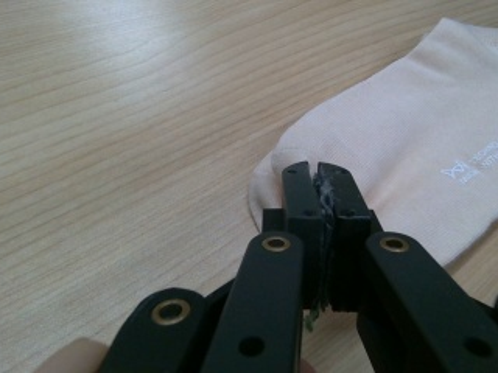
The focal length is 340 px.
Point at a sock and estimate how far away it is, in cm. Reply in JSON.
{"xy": [448, 131], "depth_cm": 14.5}
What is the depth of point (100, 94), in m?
0.148
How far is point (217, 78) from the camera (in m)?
0.162
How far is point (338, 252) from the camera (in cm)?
8.1
